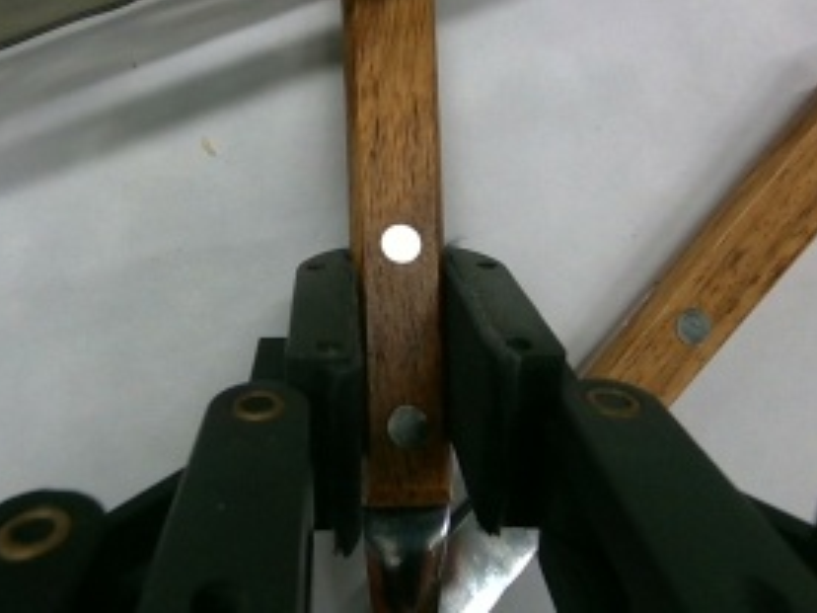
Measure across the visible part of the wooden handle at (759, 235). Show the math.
Real size ≈ 1.4 cm
Endpoints: (724, 205), (789, 261)
Size in the image = √((789 − 724)² + (261 − 205)²) = 86 px
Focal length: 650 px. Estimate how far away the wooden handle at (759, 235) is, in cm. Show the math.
Depth = focal length × real size ÷ size in the image = 650 × 1.4 ÷ 86 = 10.6 cm
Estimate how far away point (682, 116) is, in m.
0.122
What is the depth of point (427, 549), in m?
0.086
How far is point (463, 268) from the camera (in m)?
0.088
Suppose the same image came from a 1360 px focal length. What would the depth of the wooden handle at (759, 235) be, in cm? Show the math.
Depth = focal length × real size ÷ size in the image = 1360 × 1.4 ÷ 86 = 22.1 cm
